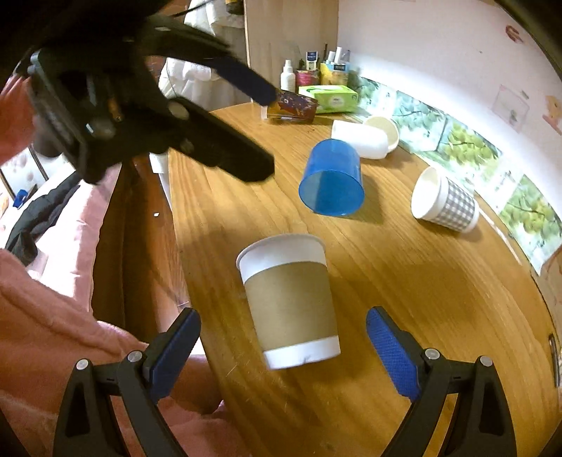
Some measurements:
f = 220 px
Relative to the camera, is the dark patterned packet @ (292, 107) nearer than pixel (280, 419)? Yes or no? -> no
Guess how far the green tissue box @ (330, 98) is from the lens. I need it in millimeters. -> 422 millimeters
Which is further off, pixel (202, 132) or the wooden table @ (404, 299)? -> the wooden table @ (404, 299)
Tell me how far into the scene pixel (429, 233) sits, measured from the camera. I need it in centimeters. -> 23.2 centimeters
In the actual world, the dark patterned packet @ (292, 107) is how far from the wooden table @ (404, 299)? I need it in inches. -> 15.8 inches
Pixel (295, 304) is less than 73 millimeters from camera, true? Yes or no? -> no
